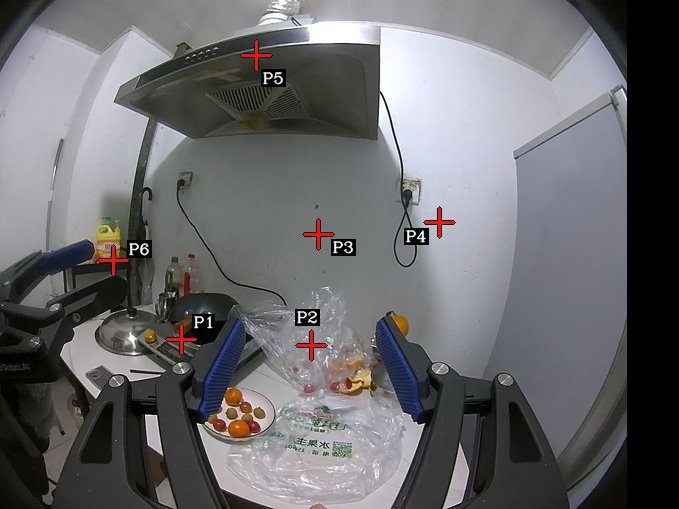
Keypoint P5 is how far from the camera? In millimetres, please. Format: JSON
{"answer_mm": 409}
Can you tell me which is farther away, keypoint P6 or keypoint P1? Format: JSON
{"answer": "keypoint P6"}
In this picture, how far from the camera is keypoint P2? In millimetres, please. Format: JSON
{"answer_mm": 624}
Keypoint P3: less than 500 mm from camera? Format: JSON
{"answer": false}
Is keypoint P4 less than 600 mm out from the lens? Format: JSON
{"answer": false}
